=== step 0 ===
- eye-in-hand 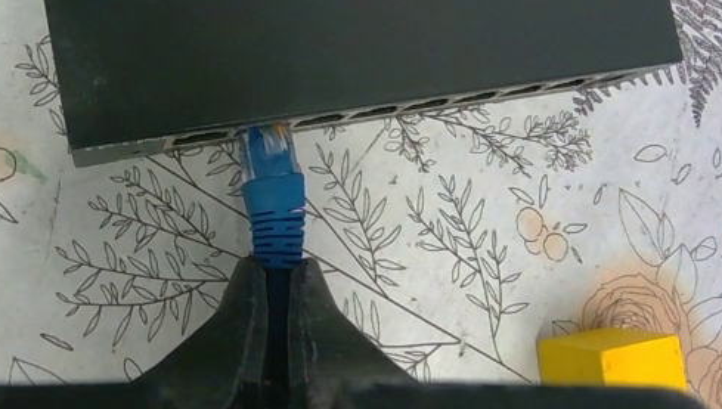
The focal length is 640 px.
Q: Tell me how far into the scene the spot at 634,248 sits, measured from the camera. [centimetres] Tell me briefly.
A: The depth is 20.1 cm.
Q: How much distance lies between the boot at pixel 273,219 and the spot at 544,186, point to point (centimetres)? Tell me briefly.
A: It's about 9.0 cm.
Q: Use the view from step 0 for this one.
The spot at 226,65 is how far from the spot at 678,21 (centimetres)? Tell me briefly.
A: Estimated: 15.6 cm.
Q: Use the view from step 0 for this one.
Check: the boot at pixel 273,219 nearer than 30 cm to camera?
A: Yes.
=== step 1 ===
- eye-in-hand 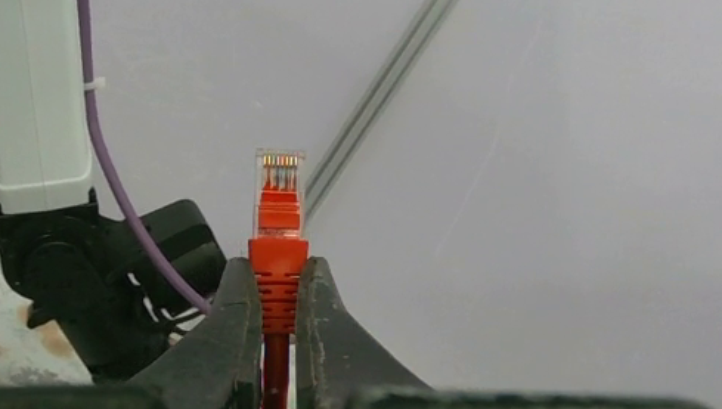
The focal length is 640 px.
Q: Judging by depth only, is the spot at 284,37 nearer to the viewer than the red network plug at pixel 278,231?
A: No.
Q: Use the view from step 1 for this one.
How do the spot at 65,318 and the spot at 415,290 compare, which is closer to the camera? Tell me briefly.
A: The spot at 65,318 is closer.
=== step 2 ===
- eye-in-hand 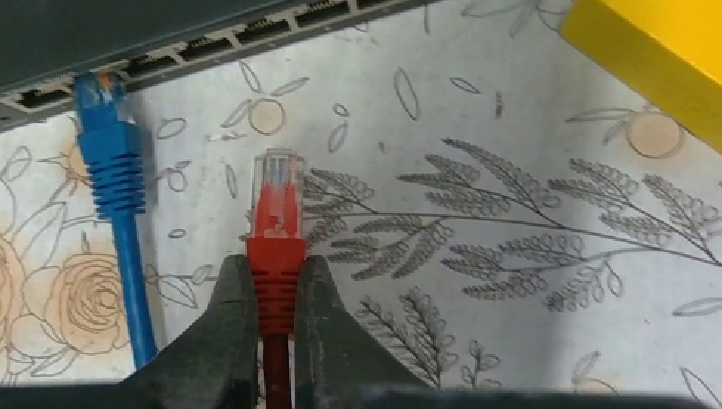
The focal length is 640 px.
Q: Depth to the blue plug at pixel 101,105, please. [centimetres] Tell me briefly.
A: Estimated at 14.6 cm.
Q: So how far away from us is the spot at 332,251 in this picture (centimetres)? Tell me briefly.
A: 15.4 cm.
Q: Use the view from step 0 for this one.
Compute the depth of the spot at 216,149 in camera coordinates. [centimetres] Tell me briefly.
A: Close to 15.5 cm.
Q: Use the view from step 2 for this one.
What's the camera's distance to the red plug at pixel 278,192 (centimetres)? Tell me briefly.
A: 13.7 cm, roughly.
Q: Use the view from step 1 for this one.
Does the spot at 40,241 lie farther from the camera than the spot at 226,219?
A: No.
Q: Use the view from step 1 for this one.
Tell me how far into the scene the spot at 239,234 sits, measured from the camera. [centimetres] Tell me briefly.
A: Maybe 100.1 cm.
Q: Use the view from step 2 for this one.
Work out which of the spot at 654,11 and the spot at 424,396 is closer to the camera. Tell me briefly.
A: The spot at 424,396, it seems.
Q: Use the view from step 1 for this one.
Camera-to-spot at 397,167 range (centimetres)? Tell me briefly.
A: The camera is 98.1 cm from the spot at 397,167.
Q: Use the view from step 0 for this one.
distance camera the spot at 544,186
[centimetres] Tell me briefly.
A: Depth: 19.1 cm.
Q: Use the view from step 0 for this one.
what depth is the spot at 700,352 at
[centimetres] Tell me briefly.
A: That's 20.7 cm.
